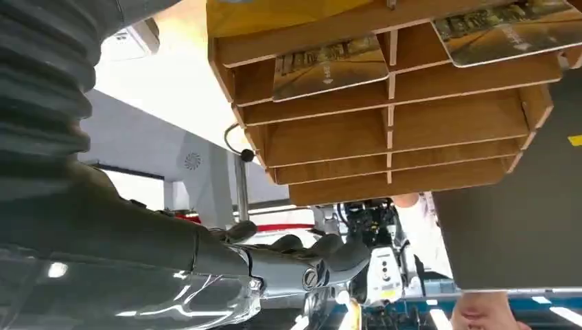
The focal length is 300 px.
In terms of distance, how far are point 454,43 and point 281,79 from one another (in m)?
0.080

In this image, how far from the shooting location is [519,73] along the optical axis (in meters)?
0.175

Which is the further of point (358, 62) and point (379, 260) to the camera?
point (379, 260)

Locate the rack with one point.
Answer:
(392, 117)

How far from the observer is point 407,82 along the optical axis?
189 mm

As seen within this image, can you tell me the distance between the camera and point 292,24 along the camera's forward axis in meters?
0.163

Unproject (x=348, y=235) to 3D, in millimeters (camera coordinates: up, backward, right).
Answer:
(-495, -2148, 411)

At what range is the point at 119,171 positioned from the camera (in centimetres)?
336.9

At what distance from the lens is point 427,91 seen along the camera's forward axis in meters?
0.184

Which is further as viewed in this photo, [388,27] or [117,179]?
[117,179]

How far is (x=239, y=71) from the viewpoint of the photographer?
0.653ft

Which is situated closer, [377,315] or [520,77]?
[520,77]

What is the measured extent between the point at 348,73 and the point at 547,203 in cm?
26.2

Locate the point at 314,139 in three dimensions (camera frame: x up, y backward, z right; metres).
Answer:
(0.022, -0.241, 0.019)

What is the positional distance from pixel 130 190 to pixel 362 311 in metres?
2.860

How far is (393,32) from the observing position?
152 mm

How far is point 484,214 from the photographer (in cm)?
28.1

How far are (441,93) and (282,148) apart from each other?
0.122 metres
